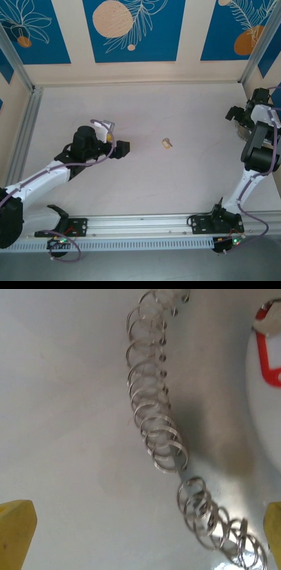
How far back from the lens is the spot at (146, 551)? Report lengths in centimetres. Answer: 14.9
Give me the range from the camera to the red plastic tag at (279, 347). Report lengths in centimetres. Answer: 13.0
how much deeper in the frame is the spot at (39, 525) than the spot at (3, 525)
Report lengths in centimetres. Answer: 8.4
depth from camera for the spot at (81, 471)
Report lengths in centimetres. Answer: 15.4
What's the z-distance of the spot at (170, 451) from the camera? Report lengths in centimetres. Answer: 14.3
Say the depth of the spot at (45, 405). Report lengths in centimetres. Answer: 15.6
